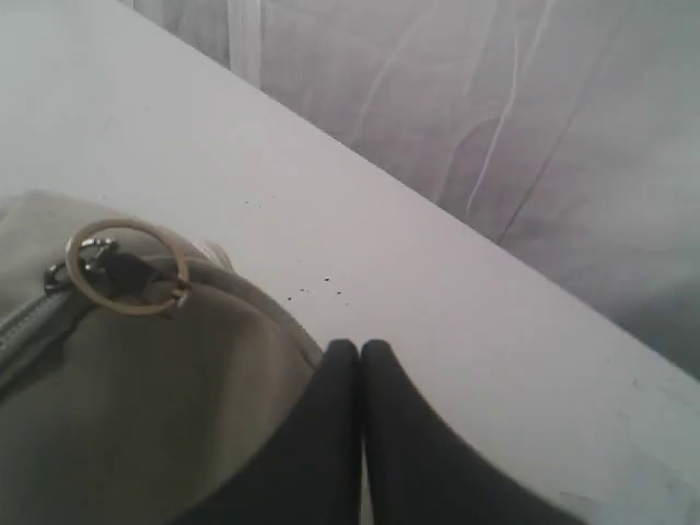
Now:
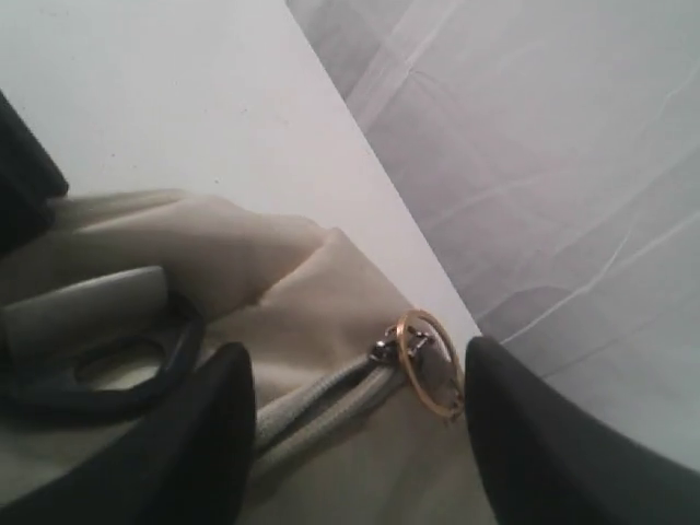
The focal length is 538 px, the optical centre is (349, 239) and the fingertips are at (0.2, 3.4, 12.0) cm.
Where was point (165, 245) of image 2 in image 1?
out of view
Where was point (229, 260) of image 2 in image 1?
out of view
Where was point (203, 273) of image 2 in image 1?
out of view
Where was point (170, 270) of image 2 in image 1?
out of view
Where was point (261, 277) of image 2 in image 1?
out of view
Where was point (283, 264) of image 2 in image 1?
out of view
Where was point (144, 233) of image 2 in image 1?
out of view
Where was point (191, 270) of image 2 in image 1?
out of view
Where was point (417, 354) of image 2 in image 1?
[99, 264]
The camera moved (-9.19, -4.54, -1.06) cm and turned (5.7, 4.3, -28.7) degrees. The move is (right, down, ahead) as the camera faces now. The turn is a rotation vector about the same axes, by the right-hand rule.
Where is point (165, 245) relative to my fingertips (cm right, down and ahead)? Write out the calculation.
Match in image 1: out of view, so can't triangulate
Depth by eye ≈ 13.5 cm
Right of the camera = (x - centre x) · depth / focal length = (165 - 349) · 13.5 / 538 = -4.6 cm
Down from the camera = (y - centre y) · depth / focal length = (245 - 239) · 13.5 / 538 = 0.2 cm
Offset = (right, down, depth) - fingertips = (-4.6, 0.2, 13.5) - (0.2, 3.4, 12.0) = (-4.8, -3.2, 1.5) cm
Is that point where the fingertips would close? no
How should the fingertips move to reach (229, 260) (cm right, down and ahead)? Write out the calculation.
Match in image 1: out of view, so can't triangulate
Depth by eye ≈ 14.2 cm
Right of the camera = (x - centre x) · depth / focal length = (229 - 349) · 14.2 / 538 = -3.2 cm
Down from the camera = (y - centre y) · depth / focal length = (260 - 239) · 14.2 / 538 = 0.6 cm
Offset = (right, down, depth) - fingertips = (-3.2, 0.6, 14.2) - (0.2, 3.4, 12.0) = (-3.4, -2.8, 2.2) cm
Is that point where the fingertips would close? no
